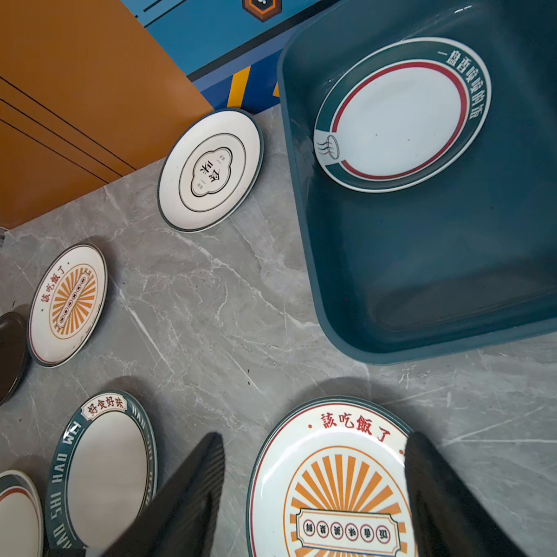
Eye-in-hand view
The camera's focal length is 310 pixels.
[request] How far are the tips of the gripper jaws from the green-rimmed white plate seen at column 402, row 114?
[reply] Distance is 33.0 centimetres.
